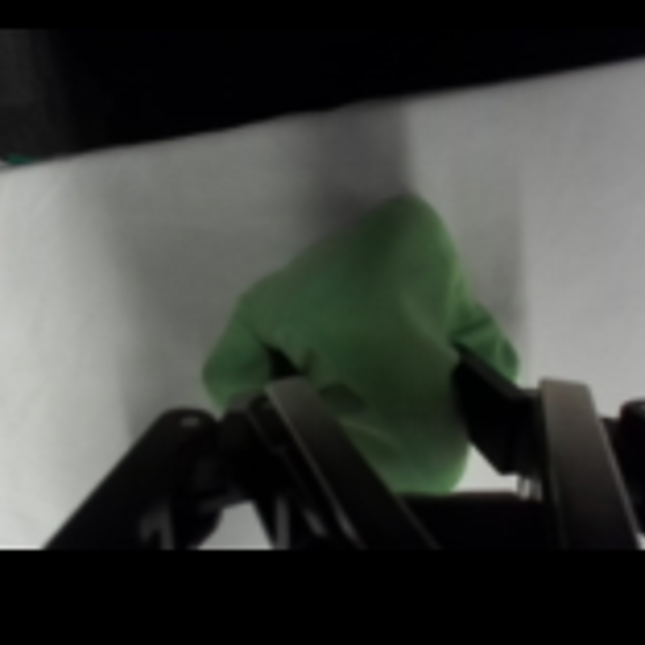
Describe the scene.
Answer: A dark gripper reaches in from the bottom of the view and its fingers are at a crumpled green cloth. The cloth lies on a pale, white-looking surface, with a dark area beyond its edge. The picture is rather blurry and dim.
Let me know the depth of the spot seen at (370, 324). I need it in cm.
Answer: 13.2 centimeters
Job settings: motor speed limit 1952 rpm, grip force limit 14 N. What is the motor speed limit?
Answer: 1952 rpm
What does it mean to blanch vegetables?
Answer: Boil briefly, then cool in ice water
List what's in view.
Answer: A green cloth, a white surface, black and grey gripper fingers, and a dark background.
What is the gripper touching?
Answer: A piece of green cloth
